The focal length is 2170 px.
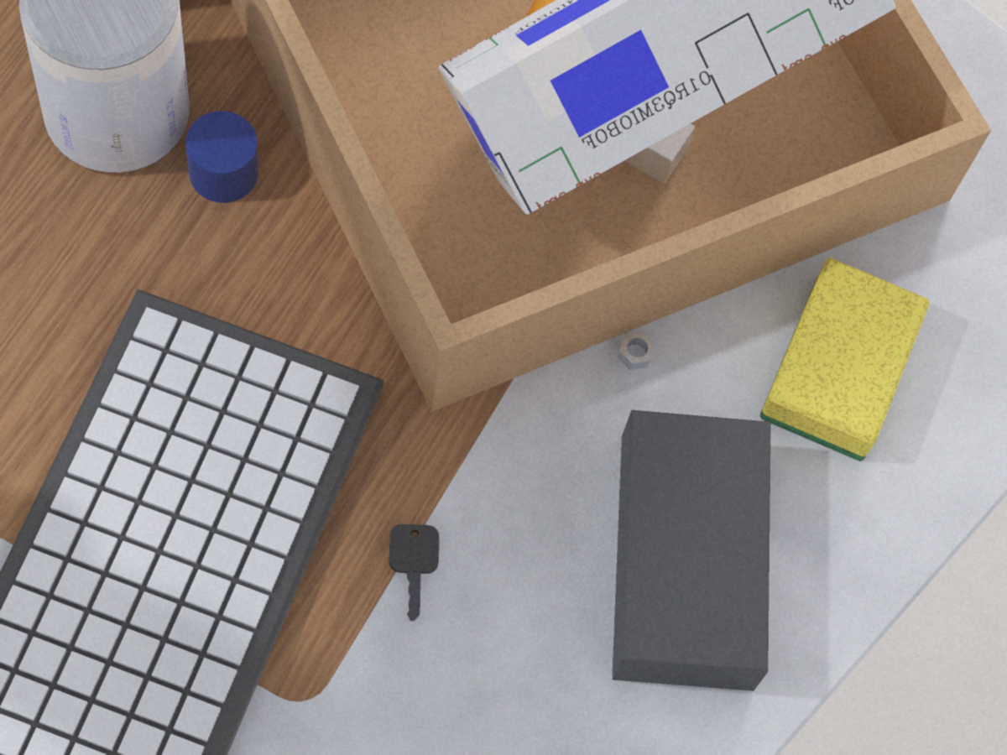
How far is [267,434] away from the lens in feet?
3.404

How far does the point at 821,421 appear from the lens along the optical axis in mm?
1055

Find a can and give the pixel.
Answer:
(109, 78)

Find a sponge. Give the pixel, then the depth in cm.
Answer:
(845, 359), 106.7 cm

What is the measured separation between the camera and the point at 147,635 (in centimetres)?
99.7

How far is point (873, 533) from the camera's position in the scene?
106.2 cm

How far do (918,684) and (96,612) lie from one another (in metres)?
1.157

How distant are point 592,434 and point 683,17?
211mm

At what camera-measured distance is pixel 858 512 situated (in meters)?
1.066

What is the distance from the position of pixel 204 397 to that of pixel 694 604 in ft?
0.834

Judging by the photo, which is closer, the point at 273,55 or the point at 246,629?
the point at 246,629

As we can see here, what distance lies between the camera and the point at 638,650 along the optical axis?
3.251 feet

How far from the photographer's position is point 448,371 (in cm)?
102.7

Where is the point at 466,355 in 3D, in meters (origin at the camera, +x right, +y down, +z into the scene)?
(-0.018, -0.010, 1.019)

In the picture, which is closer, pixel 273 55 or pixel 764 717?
pixel 764 717

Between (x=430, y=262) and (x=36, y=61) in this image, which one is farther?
(x=430, y=262)

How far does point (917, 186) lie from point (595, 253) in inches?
6.54

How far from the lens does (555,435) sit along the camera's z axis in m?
1.068

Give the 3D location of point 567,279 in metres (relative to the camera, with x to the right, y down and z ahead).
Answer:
(0.030, -0.046, 1.018)
